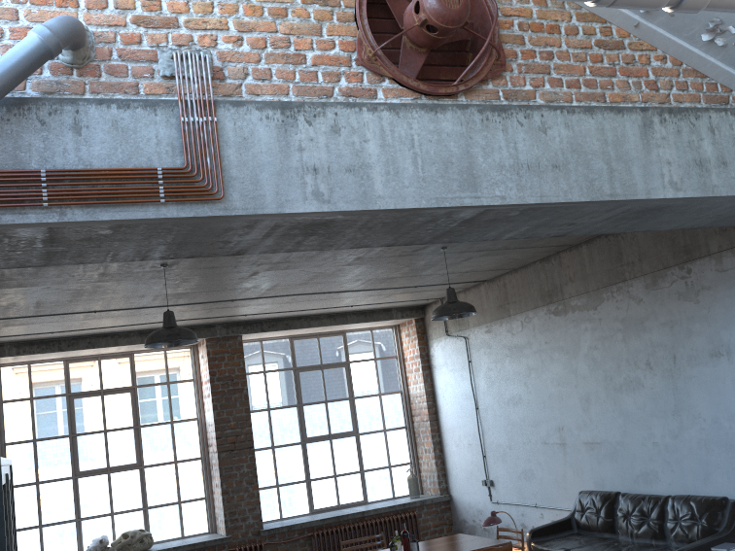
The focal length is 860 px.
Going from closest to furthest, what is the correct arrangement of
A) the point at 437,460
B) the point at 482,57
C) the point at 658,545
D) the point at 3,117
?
the point at 3,117 → the point at 482,57 → the point at 658,545 → the point at 437,460

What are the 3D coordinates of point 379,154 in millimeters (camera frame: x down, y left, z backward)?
(-719, -73, -5133)

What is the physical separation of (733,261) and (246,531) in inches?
313

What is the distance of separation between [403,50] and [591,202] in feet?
5.23

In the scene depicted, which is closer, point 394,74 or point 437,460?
point 394,74

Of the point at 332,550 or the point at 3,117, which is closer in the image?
the point at 3,117

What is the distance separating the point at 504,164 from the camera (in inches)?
214

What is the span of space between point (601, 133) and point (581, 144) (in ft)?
0.62

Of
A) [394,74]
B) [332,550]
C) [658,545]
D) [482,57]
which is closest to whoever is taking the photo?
[394,74]

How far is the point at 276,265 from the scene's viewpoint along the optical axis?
8.97 m

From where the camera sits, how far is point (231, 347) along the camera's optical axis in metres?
13.1

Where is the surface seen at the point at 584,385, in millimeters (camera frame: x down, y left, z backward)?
(1311, -2594, -10220)

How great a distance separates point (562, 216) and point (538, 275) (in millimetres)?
5083

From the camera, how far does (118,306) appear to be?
10172 millimetres

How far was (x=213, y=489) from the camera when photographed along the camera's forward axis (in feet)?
43.1

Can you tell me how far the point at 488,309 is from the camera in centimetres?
1224

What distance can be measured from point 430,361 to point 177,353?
4035 millimetres

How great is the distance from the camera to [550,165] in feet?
18.3

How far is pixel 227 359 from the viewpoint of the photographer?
42.6 ft

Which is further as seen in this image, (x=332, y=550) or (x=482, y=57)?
(x=332, y=550)

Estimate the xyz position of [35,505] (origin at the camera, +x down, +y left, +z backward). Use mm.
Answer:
(3267, 4704, -12424)

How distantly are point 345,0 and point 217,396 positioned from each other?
335 inches

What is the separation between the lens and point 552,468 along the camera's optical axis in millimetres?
10985
